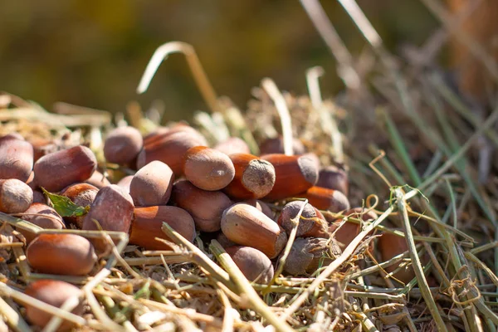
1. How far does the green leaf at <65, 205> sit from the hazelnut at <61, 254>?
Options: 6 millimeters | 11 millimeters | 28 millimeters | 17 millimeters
28 millimeters
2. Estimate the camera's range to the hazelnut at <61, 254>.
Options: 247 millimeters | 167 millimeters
247 millimeters
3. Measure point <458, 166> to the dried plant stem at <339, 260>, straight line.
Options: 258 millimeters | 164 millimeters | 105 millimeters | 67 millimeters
105 millimeters
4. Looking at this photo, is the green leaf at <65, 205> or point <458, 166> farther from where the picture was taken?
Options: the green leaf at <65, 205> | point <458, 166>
point <458, 166>
